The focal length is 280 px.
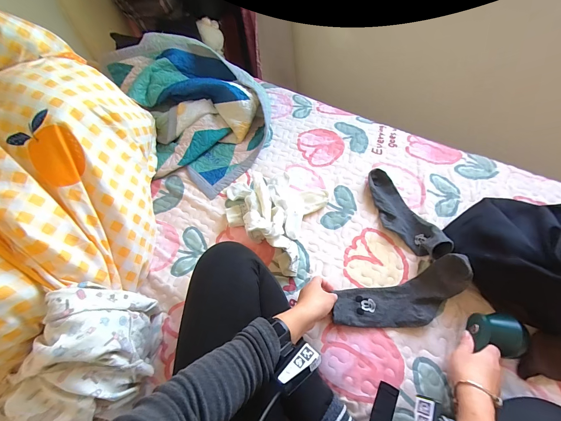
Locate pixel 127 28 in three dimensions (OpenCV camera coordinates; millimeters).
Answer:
(-660, -788, 1202)

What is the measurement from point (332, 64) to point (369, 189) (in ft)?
3.091

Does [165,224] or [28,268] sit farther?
[165,224]

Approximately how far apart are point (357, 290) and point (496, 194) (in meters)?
0.412

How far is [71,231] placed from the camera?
460 mm

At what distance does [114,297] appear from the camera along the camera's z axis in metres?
0.470

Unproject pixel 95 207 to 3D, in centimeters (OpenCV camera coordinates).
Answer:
(-32.4, -0.6, 48.8)

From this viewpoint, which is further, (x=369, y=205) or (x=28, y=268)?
(x=369, y=205)

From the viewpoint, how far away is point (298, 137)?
2.707 ft

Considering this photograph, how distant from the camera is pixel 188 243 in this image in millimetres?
660

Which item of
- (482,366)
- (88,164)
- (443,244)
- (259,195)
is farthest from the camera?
(259,195)

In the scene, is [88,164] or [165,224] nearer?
[88,164]

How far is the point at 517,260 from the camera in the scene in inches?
18.65

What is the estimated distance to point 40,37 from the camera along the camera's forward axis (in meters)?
0.564

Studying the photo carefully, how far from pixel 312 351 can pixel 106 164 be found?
18.69 inches

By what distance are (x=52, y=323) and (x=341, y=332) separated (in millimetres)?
473

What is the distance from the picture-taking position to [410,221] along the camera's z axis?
2.046 feet

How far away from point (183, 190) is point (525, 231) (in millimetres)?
765

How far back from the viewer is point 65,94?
485 millimetres

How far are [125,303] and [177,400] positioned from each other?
25.6cm

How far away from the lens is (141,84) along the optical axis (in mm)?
825

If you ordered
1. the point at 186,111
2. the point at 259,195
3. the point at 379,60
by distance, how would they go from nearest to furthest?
the point at 259,195 < the point at 186,111 < the point at 379,60

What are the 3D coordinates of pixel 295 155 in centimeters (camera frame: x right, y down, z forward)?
(4.3, -15.4, 78.4)
